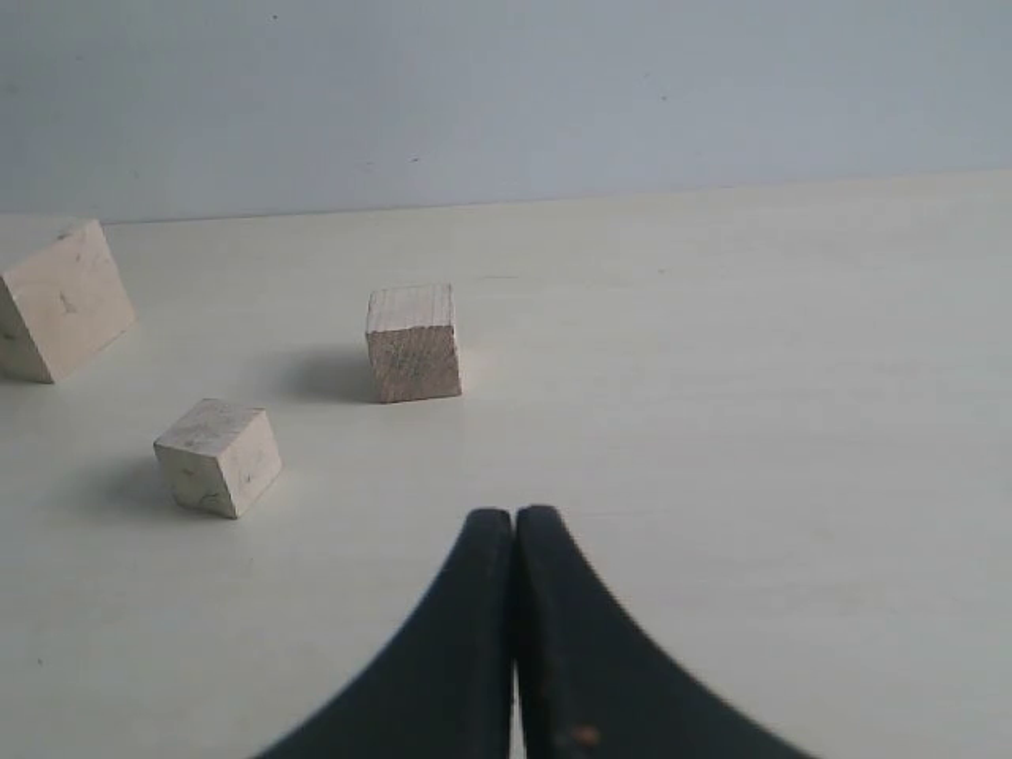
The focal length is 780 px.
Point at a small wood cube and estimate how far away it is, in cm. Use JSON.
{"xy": [219, 457], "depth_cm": 36.4}
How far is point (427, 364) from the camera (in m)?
0.44
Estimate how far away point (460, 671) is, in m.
0.07
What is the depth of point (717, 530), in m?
0.35
